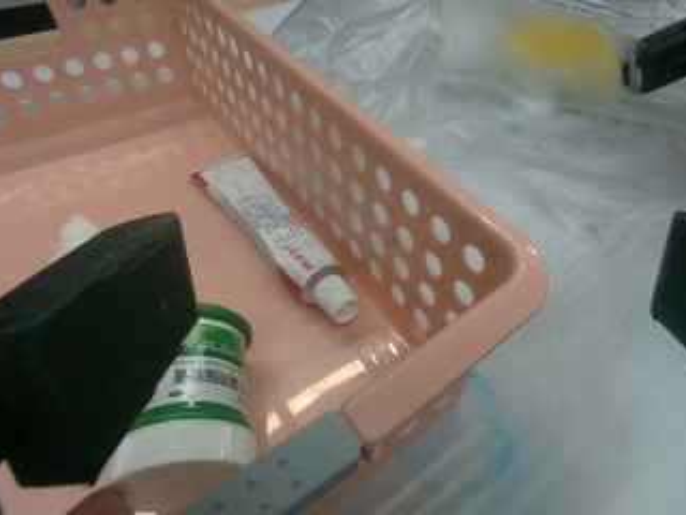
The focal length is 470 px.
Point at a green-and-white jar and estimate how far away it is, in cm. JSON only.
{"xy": [187, 445], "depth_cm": 12.8}
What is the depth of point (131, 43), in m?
0.268
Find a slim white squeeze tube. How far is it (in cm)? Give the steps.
Location: (232, 179)
Opposite edges: (265, 252), (299, 223)
Size in the image = sqrt((299 - 265)^2 + (252 - 223)^2) = 45 px
Actual size ≈ 2.1 cm
Distance = focal length * actual size / size in the image = 470 * 2.1 / 45 = 21.9 cm
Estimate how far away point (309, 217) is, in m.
0.229
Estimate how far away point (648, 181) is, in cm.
27.9
